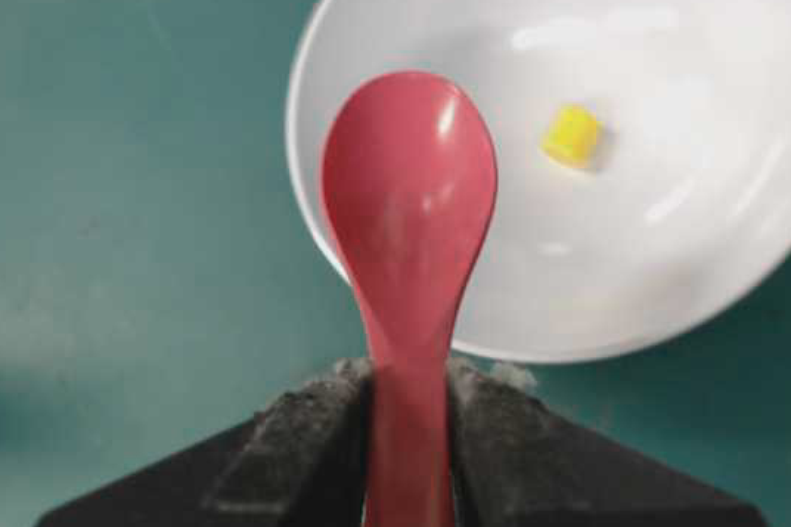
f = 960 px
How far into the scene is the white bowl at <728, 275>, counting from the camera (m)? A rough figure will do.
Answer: 0.25 m
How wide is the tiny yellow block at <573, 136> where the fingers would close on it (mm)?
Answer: 16 mm
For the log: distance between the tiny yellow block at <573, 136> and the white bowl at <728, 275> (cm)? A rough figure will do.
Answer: 8 cm
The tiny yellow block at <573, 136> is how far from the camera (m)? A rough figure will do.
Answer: 0.30 m
